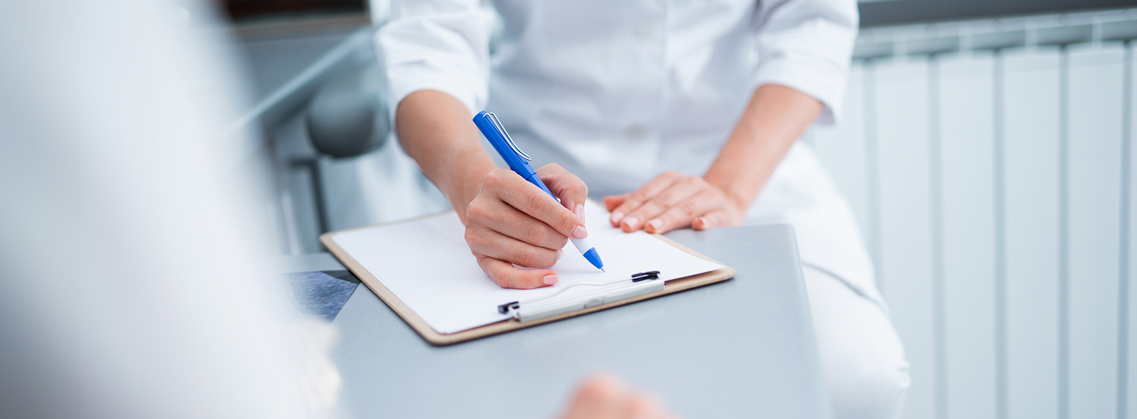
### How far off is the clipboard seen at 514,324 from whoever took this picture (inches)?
Roughly 22.1 in.

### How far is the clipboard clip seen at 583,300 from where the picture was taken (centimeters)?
The clipboard clip seen at 583,300 sits about 57.5 cm away.

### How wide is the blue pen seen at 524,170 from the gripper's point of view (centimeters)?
It's about 1.4 cm across.

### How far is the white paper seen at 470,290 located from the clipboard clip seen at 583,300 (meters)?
I'd say 0.090 m.

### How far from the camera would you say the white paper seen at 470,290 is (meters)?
Somewhere near 0.625 m.

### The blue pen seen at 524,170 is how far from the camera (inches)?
The depth is 25.1 in.

